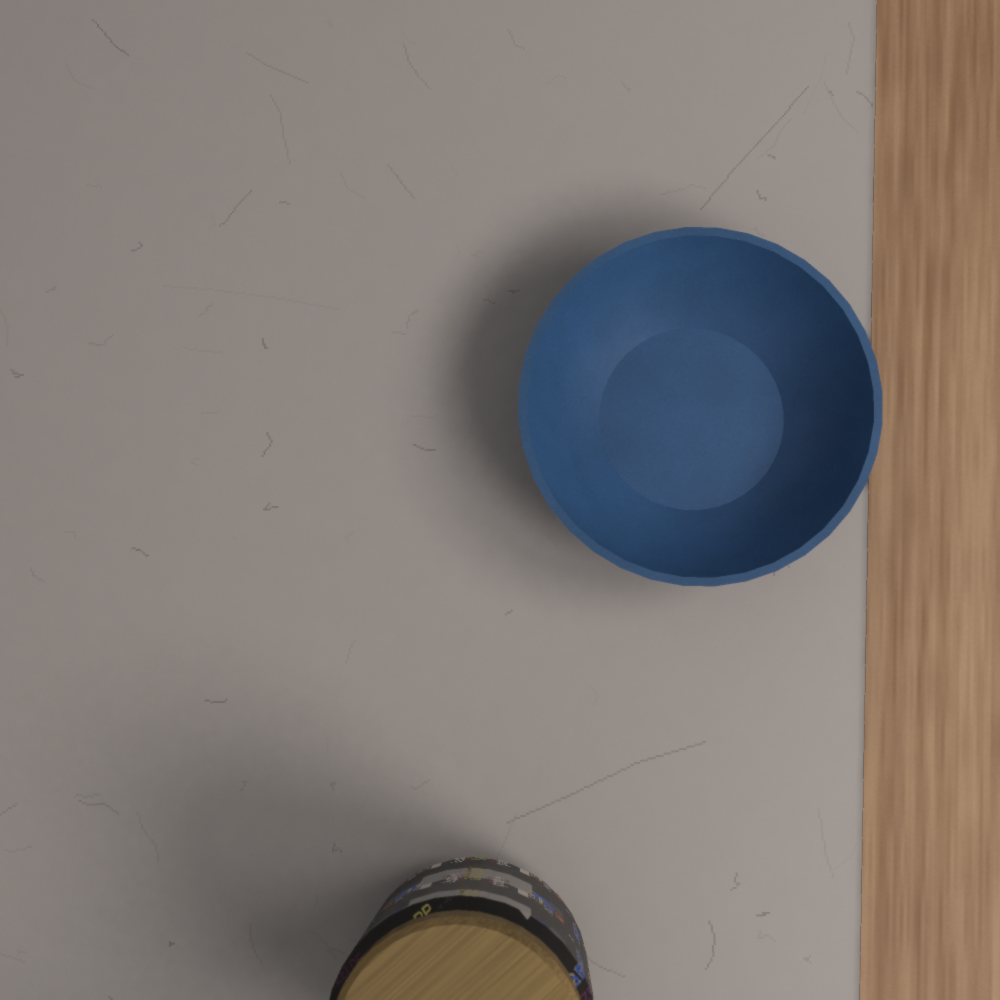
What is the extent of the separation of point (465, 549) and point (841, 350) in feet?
0.49

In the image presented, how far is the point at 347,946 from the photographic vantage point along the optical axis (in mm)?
556

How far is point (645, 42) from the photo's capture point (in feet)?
1.93

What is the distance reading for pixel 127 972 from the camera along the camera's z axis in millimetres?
557

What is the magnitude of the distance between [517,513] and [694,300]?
0.327 ft

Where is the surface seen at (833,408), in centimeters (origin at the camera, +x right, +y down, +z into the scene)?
(11.7, -3.2, 55.5)

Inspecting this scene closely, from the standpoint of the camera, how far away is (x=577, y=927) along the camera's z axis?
54.3 cm

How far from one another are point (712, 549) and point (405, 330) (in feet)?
0.45

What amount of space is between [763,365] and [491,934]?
0.24m

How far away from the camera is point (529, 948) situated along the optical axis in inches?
17.26

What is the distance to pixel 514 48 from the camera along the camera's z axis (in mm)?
589

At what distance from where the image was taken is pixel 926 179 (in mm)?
579

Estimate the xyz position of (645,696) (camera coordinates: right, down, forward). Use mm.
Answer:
(52, 70, 563)

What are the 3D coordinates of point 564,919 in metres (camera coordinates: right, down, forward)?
(0.021, 0.135, 0.509)

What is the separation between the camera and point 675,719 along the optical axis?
22.12 inches

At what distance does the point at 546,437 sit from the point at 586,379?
3.1 cm

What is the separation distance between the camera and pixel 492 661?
1.856 feet

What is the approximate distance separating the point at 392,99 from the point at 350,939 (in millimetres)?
306
